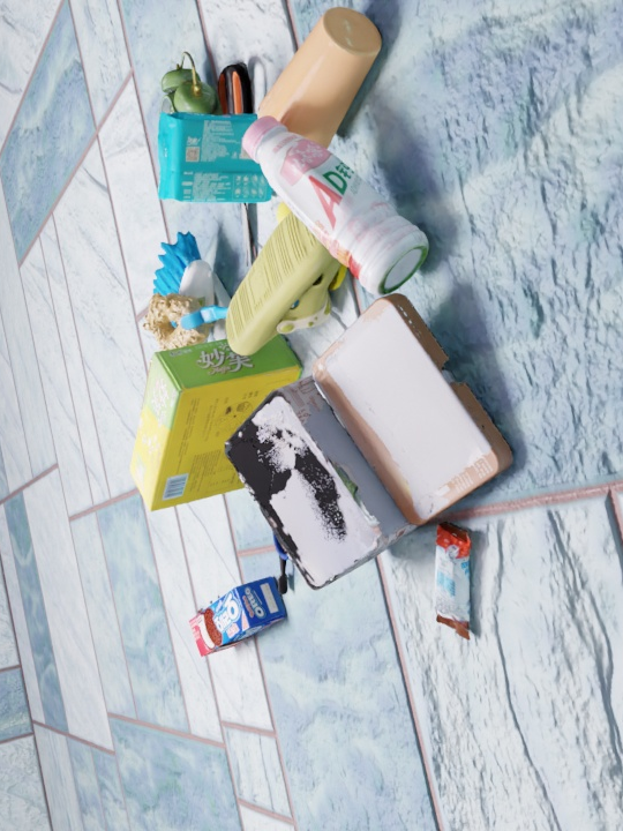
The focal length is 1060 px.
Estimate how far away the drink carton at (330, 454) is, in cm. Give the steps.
Edge pixels: (309, 420), (359, 503)
Actual size parallel to the image plane ≈ 10.0 cm
Apparent size = sqrt((359 - 309)^2 + (503 - 420)^2) = 97 px
Depth = focal length * actual size / apparent size = 1060 * 10.0 / 97 = 109.3 cm
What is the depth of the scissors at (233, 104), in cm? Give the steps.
Edge pixels: (232, 63), (249, 258)
Actual size parallel to the image plane ≈ 22.6 cm
Apparent size = sqrt((249 - 232)^2 + (258 - 63)^2) = 196 px
Depth = focal length * actual size / apparent size = 1060 * 22.6 / 196 = 122.2 cm
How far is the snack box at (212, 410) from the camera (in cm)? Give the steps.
Edge pixels: (216, 341), (216, 495)
Actual size parallel to the image plane ≈ 17.8 cm
Apparent size = 495 - 341 = 154 px
Depth = focal length * actual size / apparent size = 1060 * 17.8 / 154 = 122.5 cm
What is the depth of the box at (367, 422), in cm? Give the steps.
Edge pixels: (268, 523), (467, 385)
Actual size parallel to the image plane ≈ 21.9 cm
Apparent size = sqrt((467 - 268)^2 + (523 - 385)^2) = 242 px
Depth = focal length * actual size / apparent size = 1060 * 21.9 / 242 = 95.9 cm
